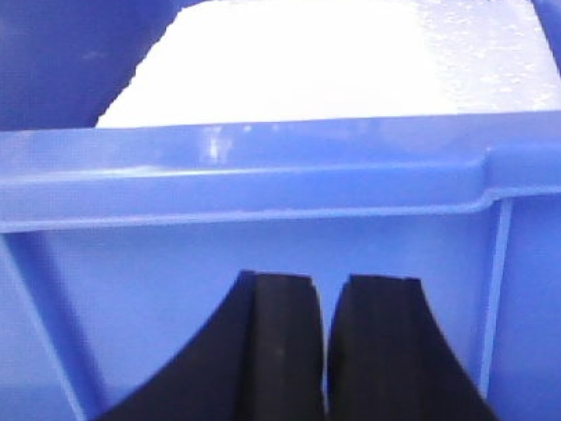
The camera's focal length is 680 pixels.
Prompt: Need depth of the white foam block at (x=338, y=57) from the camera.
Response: roughly 0.421 m

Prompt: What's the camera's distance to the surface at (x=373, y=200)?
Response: roughly 0.163 m

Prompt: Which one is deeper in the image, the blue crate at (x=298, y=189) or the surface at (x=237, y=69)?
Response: the surface at (x=237, y=69)

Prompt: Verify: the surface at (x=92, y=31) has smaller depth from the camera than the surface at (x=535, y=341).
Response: no

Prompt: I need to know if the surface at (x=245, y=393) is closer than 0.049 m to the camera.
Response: no

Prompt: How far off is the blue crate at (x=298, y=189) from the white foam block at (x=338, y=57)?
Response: roughly 0.276 m

